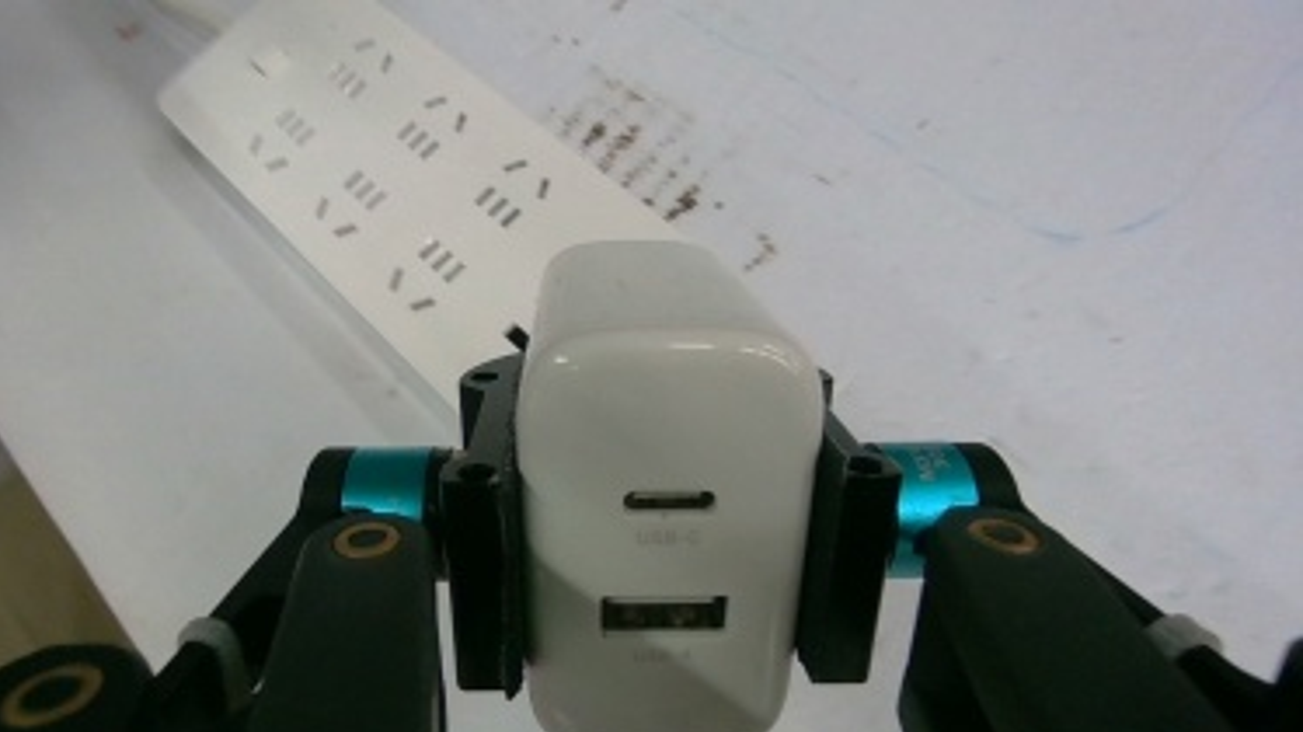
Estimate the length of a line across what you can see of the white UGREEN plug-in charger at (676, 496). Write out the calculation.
True span ≈ 3.2 cm
Edge pixels: (524, 496), (810, 496)
Apparent span = 810 - 524 = 286 px
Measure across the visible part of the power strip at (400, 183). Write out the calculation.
True span ≈ 8.5 cm
Edge pixels: (317, 268), (494, 90)
Apparent span = √((494 - 317)² + (268 - 90)²) = 251 px
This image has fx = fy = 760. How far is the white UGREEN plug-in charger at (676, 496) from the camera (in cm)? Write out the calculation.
Depth = focal length · true span / apparent span = 760 · 3.2 / 286 = 8.5 cm
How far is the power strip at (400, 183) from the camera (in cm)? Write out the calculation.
Depth = focal length · true span / apparent span = 760 · 8.5 / 251 = 25.7 cm
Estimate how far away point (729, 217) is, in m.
0.259
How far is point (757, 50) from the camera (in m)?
0.277
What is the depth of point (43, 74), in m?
0.345
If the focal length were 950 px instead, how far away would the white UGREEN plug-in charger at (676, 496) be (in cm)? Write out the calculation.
Depth = focal length · true span / apparent span = 950 · 3.2 / 286 = 10.6 cm
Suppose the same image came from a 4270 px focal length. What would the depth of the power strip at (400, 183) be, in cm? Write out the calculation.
Depth = focal length · true span / apparent span = 4270 · 8.5 / 251 = 144.6 cm
